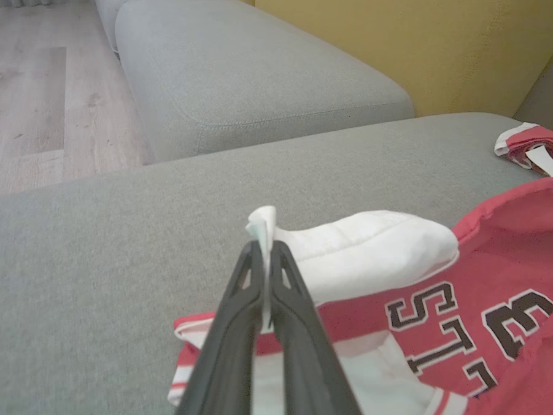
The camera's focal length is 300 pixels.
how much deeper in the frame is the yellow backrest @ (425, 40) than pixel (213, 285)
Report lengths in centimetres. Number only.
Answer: 49.2
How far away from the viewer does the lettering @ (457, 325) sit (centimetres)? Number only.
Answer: 21.6
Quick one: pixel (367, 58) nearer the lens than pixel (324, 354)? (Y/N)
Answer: N
